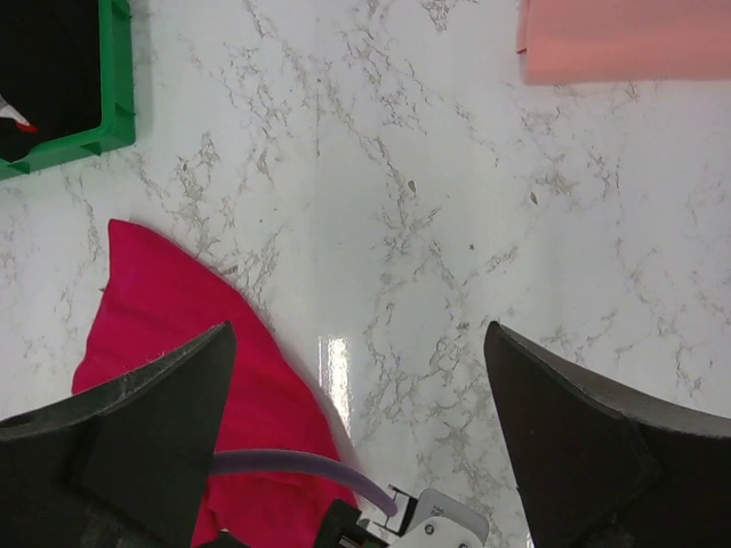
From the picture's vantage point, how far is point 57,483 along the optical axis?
2.52 inches

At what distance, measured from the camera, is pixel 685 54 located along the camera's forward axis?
1.374 feet

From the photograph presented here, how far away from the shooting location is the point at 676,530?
63 mm

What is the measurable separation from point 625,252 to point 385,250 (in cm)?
23.9

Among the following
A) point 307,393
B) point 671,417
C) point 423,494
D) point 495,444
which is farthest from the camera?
point 307,393

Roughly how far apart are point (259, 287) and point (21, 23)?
39.7 centimetres

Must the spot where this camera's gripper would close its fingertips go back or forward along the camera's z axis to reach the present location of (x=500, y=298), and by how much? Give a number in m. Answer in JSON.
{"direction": "forward", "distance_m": 0.308}

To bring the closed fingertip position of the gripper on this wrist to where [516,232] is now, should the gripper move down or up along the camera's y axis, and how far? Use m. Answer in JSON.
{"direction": "up", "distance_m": 0.065}

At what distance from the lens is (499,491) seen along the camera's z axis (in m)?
0.43

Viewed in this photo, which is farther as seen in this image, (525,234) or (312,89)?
(312,89)

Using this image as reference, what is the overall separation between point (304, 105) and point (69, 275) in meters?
0.39

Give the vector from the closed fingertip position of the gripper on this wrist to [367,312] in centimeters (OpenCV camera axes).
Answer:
(0.6, 2.0, 34.2)

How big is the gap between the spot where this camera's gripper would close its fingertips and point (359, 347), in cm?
34.4

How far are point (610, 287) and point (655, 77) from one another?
0.709 ft

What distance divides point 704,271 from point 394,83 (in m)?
0.37

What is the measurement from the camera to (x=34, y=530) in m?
0.06

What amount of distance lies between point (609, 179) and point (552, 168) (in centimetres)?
5.6

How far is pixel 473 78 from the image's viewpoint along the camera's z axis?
1.619ft

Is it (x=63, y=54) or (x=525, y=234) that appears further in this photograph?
(x=63, y=54)

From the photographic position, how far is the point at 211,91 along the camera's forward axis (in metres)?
0.58

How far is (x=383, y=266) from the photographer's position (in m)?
0.49

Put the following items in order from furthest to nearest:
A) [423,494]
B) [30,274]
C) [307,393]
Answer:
[30,274], [307,393], [423,494]

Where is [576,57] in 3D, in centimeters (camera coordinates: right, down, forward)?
(21.2, -21.7, 44.1)

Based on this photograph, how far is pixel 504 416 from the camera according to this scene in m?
0.13

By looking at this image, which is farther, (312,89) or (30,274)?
(30,274)

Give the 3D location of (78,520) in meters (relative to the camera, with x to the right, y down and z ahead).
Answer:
(-0.045, 0.038, 0.069)

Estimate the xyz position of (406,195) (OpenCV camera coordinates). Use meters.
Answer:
(0.047, -0.088, 0.496)
